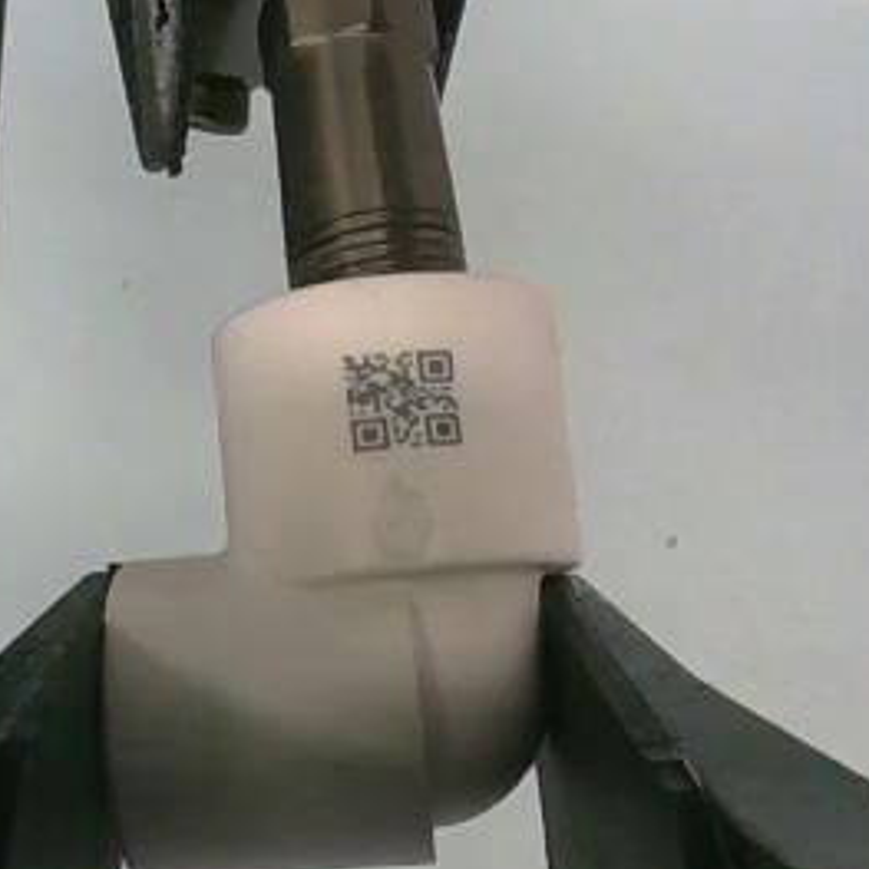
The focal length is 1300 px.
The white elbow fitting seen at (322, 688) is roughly 4.8 cm across.
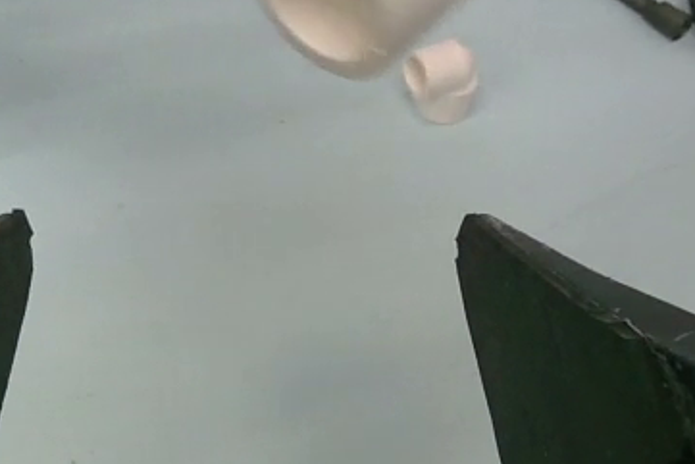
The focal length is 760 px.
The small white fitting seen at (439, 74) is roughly 4.3 cm across.
